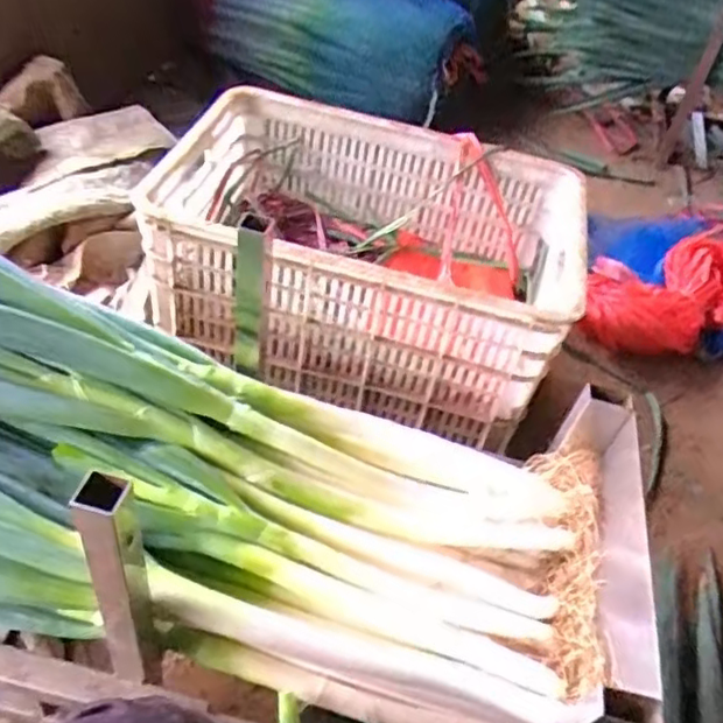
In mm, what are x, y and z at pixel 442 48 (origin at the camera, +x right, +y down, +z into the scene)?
(146, -564, 1300)

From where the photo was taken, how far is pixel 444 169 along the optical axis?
39.00 inches

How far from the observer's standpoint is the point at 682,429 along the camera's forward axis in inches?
42.78

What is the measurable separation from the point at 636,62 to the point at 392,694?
5.051 ft

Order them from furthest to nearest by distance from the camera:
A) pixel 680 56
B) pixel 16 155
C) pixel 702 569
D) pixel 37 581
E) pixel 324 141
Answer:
pixel 680 56 > pixel 16 155 > pixel 324 141 > pixel 702 569 > pixel 37 581

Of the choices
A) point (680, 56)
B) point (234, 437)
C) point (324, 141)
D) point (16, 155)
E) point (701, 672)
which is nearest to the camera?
point (234, 437)

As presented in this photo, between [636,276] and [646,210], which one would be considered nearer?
[636,276]

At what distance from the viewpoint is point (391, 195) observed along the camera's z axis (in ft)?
3.400

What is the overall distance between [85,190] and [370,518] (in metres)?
0.728

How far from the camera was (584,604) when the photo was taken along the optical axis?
586mm

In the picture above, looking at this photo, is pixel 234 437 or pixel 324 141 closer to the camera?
pixel 234 437

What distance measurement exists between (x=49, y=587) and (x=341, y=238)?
0.673 m

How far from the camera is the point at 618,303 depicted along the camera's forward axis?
118.8cm

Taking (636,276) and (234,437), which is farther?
(636,276)

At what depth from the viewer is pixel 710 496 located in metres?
1.012

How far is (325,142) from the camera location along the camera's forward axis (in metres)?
1.009

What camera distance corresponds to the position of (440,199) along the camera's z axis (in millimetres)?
1031

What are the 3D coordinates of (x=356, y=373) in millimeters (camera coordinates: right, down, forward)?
(-7, 15, 894)

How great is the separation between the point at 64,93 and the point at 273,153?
432 mm

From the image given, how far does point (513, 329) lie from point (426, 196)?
1.072 feet

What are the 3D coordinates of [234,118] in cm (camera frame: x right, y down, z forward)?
(-16.8, -32.2, 95.6)

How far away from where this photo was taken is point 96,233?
3.549 feet

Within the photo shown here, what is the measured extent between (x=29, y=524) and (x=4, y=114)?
0.871 meters
